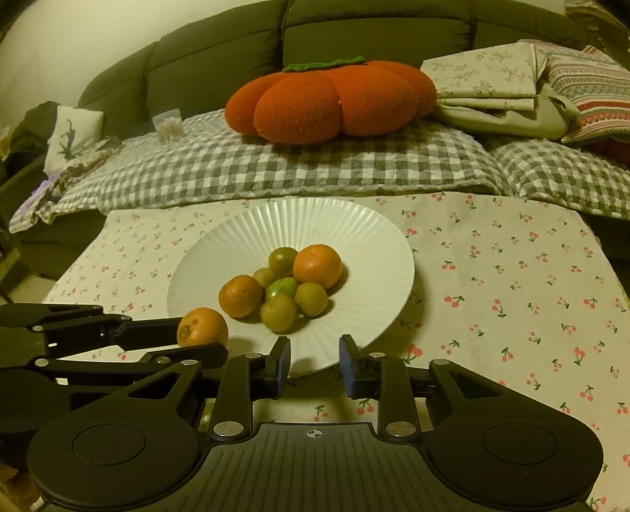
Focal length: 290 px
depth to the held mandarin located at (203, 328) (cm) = 17
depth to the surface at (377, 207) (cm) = 35
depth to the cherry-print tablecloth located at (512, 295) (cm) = 22
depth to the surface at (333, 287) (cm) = 26
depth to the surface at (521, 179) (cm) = 34
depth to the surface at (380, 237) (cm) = 26
